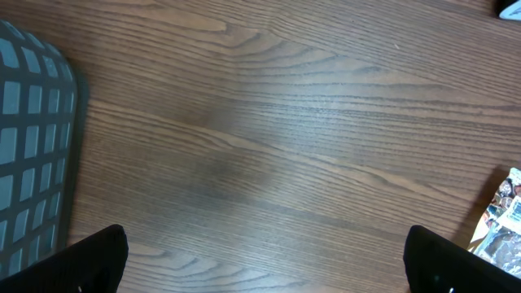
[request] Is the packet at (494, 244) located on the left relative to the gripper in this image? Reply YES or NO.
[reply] NO
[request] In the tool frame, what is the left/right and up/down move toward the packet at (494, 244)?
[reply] It's 12.0 inches to the right and 7.6 inches down.
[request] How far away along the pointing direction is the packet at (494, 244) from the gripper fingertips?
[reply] 7.2 inches ahead.
